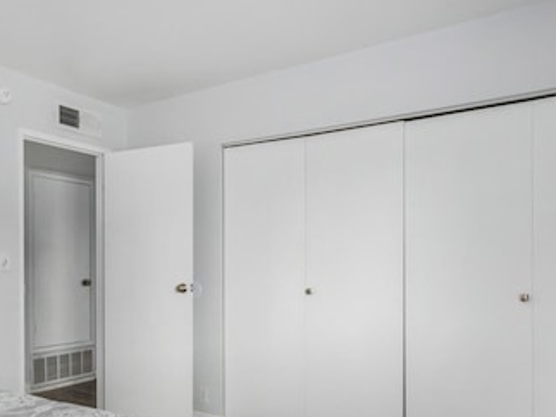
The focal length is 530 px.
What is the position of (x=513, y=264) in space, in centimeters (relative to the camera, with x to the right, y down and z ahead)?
(120, 30, 308)

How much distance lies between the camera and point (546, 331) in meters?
3.00

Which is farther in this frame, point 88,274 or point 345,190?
point 88,274

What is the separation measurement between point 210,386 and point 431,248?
1841 millimetres

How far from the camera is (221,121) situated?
12.9 ft

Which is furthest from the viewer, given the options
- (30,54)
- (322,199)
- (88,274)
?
(88,274)

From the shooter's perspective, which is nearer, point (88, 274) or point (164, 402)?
point (164, 402)

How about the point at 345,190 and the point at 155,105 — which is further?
the point at 155,105

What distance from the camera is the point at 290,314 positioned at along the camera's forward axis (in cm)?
363

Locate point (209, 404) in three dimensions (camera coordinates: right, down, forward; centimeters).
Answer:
(-52, 146, 386)

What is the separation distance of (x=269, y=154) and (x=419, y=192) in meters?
1.02

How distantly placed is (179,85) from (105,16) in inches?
47.2

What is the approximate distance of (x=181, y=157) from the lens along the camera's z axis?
3792 millimetres

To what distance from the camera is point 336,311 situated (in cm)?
349

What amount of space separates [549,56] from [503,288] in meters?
1.21

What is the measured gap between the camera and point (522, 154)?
3.09 metres

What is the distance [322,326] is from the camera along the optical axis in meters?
3.53

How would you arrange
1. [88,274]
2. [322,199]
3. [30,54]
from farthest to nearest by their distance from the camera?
[88,274] > [322,199] > [30,54]

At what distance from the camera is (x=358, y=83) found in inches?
137

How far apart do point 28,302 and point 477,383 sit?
364cm

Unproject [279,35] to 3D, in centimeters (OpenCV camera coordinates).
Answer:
(-1, -99, 313)

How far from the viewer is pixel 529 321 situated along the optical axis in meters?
3.03

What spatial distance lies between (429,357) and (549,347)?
0.58 metres
